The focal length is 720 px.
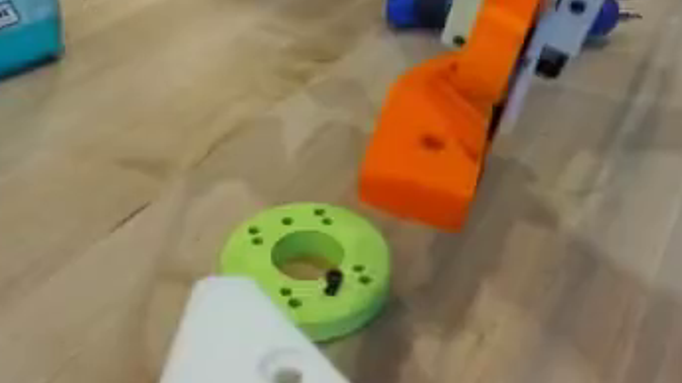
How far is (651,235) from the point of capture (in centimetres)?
42.8

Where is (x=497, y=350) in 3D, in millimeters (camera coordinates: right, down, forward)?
(79, 80, 357)

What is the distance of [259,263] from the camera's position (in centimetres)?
37.3

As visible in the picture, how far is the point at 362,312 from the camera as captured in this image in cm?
35.7

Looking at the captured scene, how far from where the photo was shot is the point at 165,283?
0.387 metres

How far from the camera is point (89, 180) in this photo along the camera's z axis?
451mm

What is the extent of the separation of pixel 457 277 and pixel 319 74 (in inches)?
9.22

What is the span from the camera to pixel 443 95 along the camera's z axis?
0.258 m

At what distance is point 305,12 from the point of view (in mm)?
651

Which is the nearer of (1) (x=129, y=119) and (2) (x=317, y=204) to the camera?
(2) (x=317, y=204)

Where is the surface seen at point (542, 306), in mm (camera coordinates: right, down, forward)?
(109, 62, 381)

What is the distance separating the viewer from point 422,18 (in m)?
0.621

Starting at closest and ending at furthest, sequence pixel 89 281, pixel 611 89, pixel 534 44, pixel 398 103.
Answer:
1. pixel 398 103
2. pixel 534 44
3. pixel 89 281
4. pixel 611 89

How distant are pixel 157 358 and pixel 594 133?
342 millimetres

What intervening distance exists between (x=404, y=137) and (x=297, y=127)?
0.880 ft

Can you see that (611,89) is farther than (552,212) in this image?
Yes

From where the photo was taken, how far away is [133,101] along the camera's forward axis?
1.715 ft

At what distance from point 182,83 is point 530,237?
0.282 metres

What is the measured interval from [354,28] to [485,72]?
398 mm

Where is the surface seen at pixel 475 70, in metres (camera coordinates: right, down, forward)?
(0.047, -0.043, 0.248)

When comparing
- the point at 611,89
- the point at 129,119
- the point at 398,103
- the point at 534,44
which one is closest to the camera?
the point at 398,103

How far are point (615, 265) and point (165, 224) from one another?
261mm

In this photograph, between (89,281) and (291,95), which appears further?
(291,95)
